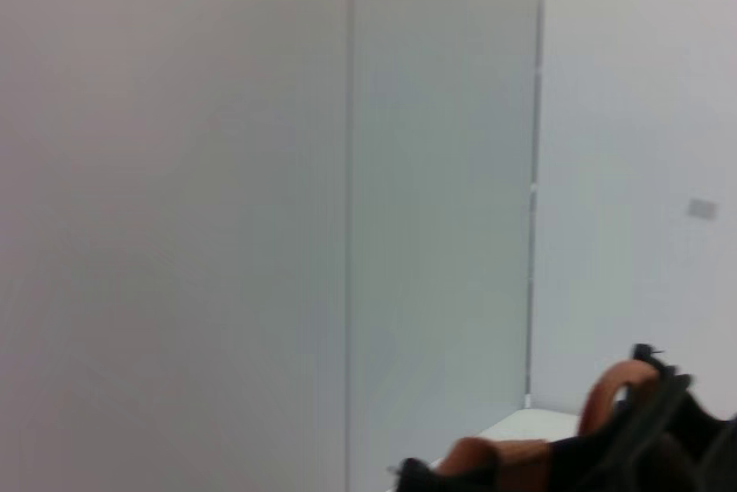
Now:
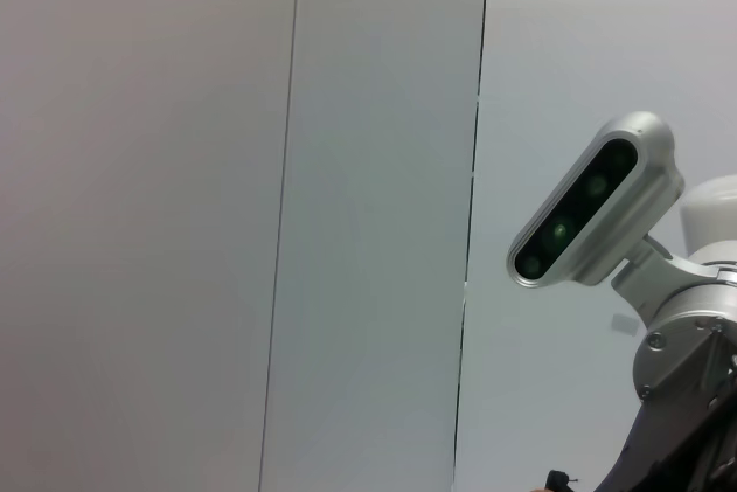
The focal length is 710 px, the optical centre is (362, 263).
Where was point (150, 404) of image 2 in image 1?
[241, 306]
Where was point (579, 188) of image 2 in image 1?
moved
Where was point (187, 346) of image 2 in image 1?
[270, 250]
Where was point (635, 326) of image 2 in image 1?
[714, 210]
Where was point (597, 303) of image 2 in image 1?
[672, 188]
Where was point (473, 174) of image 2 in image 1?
[537, 64]
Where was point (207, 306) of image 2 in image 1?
[285, 211]
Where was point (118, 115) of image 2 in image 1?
[186, 24]
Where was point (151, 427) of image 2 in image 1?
[244, 326]
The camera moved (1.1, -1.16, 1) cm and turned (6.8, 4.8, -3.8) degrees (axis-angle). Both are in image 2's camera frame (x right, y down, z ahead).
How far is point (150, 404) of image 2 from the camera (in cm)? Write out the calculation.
In image 1: (241, 306)
Lens distortion: small
With the camera's turn undone = (241, 306) rotated by (-6.8, -4.8, 3.8) degrees = (171, 383)
Parallax in x = 171 - 150 = 21 px
Pixels from centre = 171 - 362 = -191 px
Depth = (focal length * move right - pixels from centre * move ahead) / parallax = (710 * 1.1 - (-191) * 1) / 21 = (781 - (-191)) / 21 = 972 / 21 = 46.3 cm
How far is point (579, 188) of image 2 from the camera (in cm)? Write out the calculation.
In image 1: it moved, so can't triangulate
Depth: about 21.9 cm
